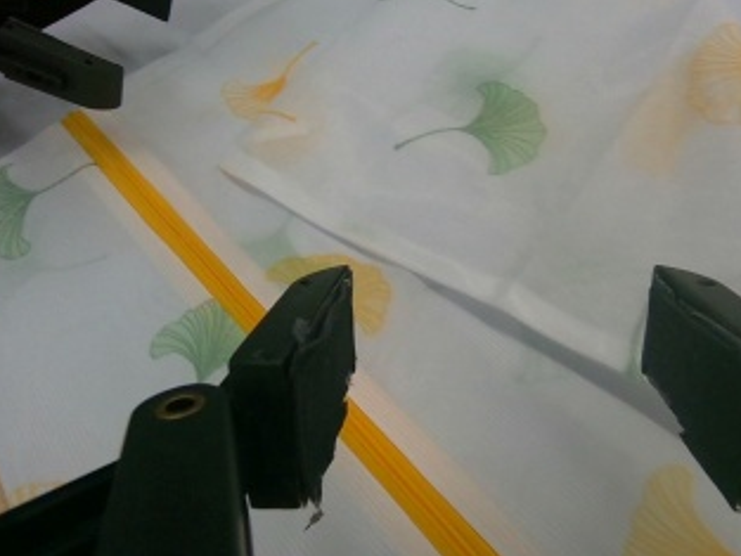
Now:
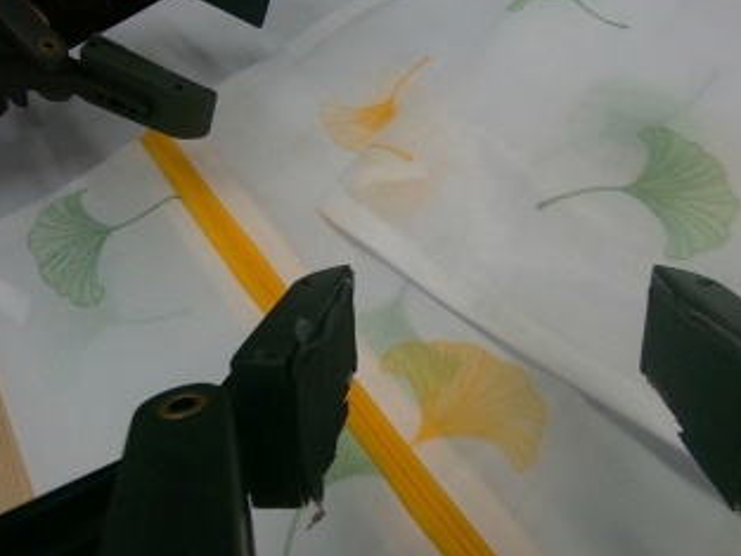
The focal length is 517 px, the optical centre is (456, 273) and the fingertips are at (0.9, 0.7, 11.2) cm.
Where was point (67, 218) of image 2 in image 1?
out of view
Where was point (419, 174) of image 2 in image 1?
[303, 131]
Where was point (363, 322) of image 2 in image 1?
[255, 249]
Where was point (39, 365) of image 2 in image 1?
out of view
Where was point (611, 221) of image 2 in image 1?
[451, 152]
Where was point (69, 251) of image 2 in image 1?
out of view
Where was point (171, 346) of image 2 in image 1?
[92, 285]
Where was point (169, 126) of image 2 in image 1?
[83, 98]
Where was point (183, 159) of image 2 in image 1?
[99, 134]
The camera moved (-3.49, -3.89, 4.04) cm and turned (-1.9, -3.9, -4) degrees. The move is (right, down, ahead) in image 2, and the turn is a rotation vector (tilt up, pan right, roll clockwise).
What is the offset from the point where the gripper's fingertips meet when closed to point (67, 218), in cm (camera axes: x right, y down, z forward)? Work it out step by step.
Same point in image 1: out of view, so can't triangulate
Depth by eye ≈ 20.6 cm
Right of the camera ≈ -15.7 cm
Down from the camera ≈ -2.2 cm
Offset = (right, down, depth) - fingertips = (-15.7, -2.2, 20.6) - (0.9, 0.7, 11.2) = (-16.6, -2.9, 9.4) cm
Would the fingertips close on that exact spot? no
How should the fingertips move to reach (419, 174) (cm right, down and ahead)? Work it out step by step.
Same point in image 1: (303, 131)
Lens distortion: small
With the camera's turn undone = (303, 131) rotated by (1.9, 3.9, 4) degrees = (350, 106)
Disparity in x = 350 - 419 = -69 px
Pixels from centre = 350 - 456 = -106 px
Depth = (focal length × move right - pixels from centre × move ahead) / disparity = (517 × (-3.49) - (-106) × 4.04) / (-69) = (-1804.33 - (-428.24)) / (-69) = -1376.09 / (-69) = 19.9 cm
Right of the camera = (x - centre x) × depth / focal length = (419 - 456) × 19.9 / 517 = -1.4 cm
Down from the camera = (y - centre y) × depth / focal length = (174 - 273) × 19.9 / 517 = -3.8 cm
Offset = (right, down, depth) - fingertips = (-1.4, -3.8, 19.9) - (0.9, 0.7, 11.2) = (-2.3, -4.5, 8.7) cm
Would the fingertips close on that exact spot? no
